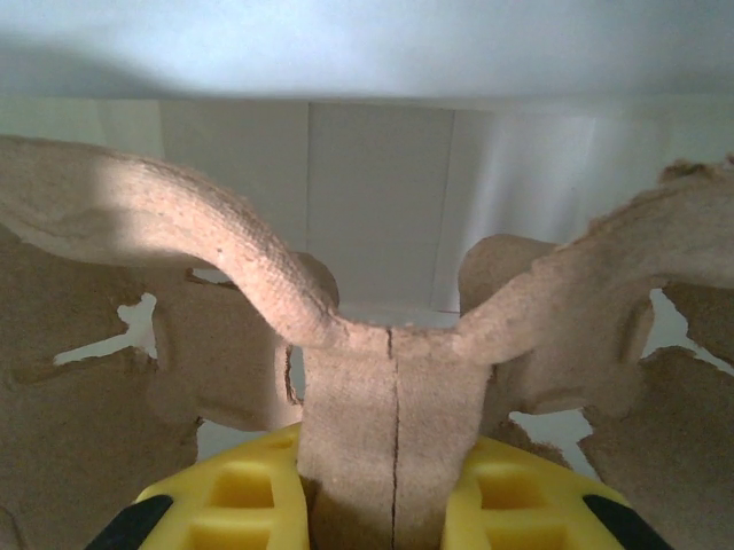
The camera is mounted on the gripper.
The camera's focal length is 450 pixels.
Query: checking depth order, the brown pulp carrier at 390,378 or pixel 529,34 nearer the camera? Format: JSON
Result: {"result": "brown pulp carrier at 390,378"}
Query: Along the viewing direction, how far away is pixel 304,327 in inches? Format: JSON
Result: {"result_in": 2.5}
Query: Pixel 696,435 — depth in inches? Format: JSON
Result: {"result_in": 4.2}
Query: From the camera's point of view, is pixel 576,171 or pixel 234,479 farther away? Format: JSON
Result: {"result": "pixel 576,171"}
Query: From the camera's point of view, which is nearer: pixel 93,209 or pixel 184,33? Format: JSON
Result: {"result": "pixel 93,209"}
